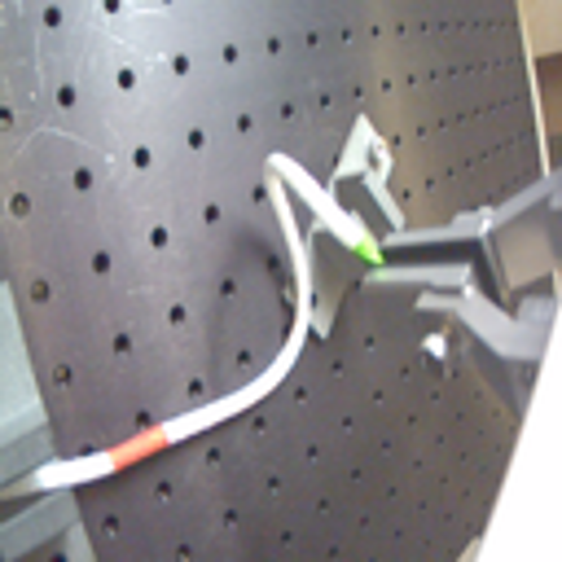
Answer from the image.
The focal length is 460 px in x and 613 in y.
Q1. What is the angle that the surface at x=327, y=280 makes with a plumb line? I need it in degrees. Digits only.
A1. 89

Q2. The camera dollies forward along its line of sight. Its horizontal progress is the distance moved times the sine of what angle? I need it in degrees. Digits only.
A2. 35

